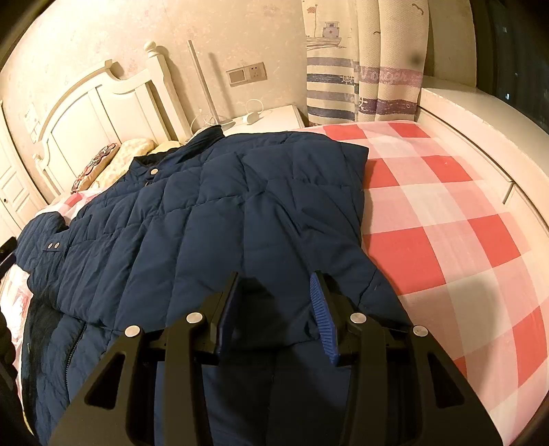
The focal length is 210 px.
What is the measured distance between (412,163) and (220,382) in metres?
0.26

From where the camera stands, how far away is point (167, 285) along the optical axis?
0.408 ft

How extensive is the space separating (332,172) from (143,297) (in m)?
0.17

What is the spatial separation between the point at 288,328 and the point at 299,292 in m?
0.02

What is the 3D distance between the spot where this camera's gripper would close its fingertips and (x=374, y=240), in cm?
7.9

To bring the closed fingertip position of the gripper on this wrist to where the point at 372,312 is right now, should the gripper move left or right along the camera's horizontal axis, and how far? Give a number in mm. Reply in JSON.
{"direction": "right", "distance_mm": 48}

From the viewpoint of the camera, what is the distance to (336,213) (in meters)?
0.14

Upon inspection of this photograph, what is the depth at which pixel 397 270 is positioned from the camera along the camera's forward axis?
127 mm

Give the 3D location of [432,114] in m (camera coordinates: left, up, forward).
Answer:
(-0.242, 0.175, 0.227)

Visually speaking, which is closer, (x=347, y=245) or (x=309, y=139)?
(x=347, y=245)

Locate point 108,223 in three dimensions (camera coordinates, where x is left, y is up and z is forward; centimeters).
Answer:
(20.9, 0.4, 20.2)

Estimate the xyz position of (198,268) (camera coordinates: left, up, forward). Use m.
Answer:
(0.050, -0.027, 0.128)

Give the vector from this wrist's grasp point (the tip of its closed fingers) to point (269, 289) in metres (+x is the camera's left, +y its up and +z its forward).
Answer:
(0.005, 0.001, -0.013)

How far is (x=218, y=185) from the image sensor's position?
0.18m

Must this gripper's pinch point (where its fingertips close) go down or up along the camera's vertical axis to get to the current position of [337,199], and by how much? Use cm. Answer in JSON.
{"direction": "up", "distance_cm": 5.6}

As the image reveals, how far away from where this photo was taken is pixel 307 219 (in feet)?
0.45

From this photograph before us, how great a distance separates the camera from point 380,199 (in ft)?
0.57

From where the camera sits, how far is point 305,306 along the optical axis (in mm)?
108

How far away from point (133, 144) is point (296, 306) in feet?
3.48

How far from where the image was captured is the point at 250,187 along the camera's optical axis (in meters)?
0.17

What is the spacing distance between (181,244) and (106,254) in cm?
11.0

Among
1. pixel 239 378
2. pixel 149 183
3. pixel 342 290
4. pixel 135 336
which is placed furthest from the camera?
pixel 149 183

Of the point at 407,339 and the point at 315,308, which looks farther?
the point at 315,308

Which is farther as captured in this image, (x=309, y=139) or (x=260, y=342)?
(x=309, y=139)

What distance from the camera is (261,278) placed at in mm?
120

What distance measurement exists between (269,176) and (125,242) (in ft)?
0.51

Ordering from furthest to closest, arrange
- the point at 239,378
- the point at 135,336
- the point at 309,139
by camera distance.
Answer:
the point at 309,139 > the point at 239,378 > the point at 135,336
